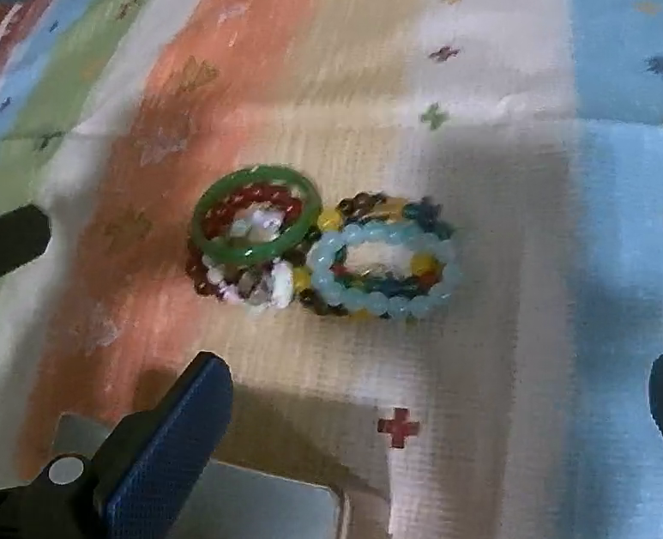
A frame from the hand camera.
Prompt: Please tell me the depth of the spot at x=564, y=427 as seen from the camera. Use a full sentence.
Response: Along the camera's viewing axis, the spot at x=564, y=427 is 21.0 centimeters out.

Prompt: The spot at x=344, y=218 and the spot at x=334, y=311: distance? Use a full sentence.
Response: The distance of the spot at x=344, y=218 from the spot at x=334, y=311 is about 5.3 centimeters.

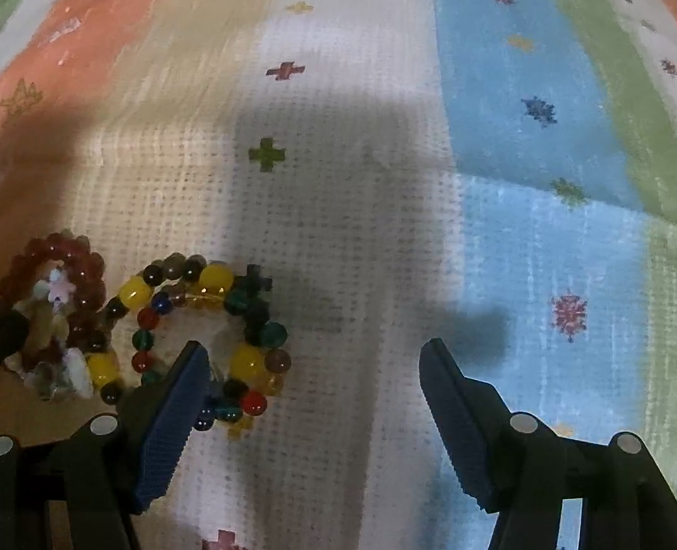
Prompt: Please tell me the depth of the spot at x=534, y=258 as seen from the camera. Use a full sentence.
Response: Along the camera's viewing axis, the spot at x=534, y=258 is 15.6 centimeters out.

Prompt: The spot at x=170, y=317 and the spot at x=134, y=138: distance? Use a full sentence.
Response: The distance of the spot at x=170, y=317 from the spot at x=134, y=138 is about 9.5 centimeters.

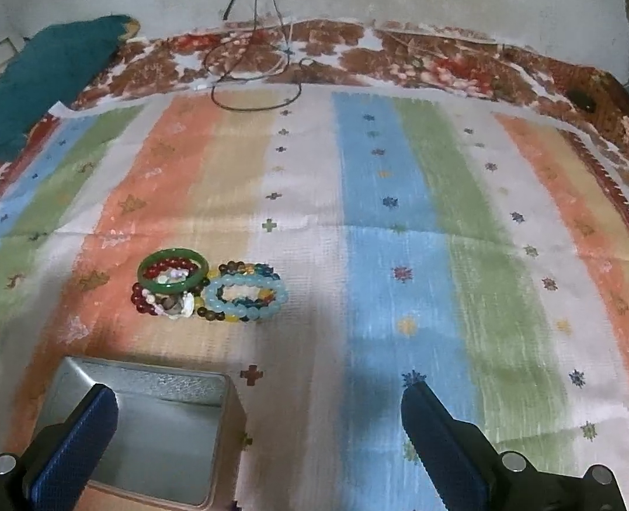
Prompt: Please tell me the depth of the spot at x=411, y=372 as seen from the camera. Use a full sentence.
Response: Along the camera's viewing axis, the spot at x=411, y=372 is 28.8 centimeters out.

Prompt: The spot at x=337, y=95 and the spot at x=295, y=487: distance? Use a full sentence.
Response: The distance of the spot at x=337, y=95 from the spot at x=295, y=487 is about 64.5 centimeters.

